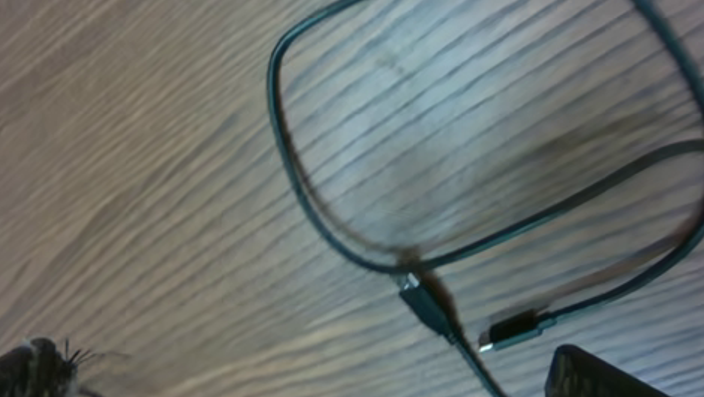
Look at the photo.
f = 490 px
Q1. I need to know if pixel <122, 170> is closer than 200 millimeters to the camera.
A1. No.

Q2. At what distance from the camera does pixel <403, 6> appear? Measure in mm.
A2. Approximately 222 millimeters.

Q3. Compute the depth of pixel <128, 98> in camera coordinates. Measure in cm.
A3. Approximately 27.0 centimeters.

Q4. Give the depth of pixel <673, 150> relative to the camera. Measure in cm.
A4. Approximately 20.7 centimeters.

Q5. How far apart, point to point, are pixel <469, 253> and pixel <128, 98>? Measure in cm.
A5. Approximately 20.6 centimeters.

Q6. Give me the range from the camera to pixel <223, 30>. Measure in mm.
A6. Approximately 247 millimeters.

